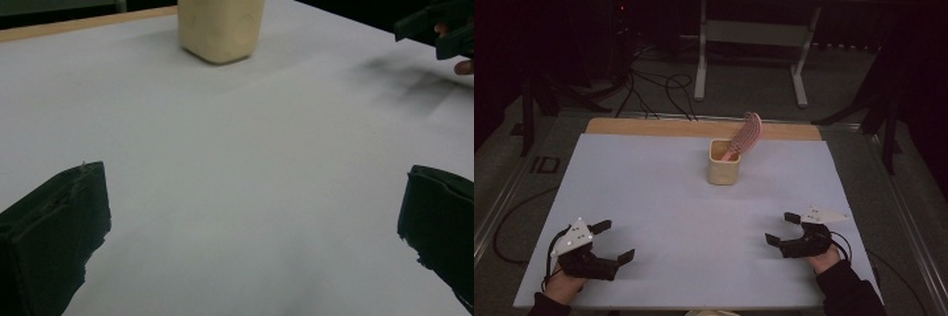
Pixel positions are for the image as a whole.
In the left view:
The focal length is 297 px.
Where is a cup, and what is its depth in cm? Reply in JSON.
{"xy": [220, 27], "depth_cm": 32.4}
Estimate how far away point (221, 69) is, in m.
0.353
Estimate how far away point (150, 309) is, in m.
0.146
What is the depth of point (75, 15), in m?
1.689
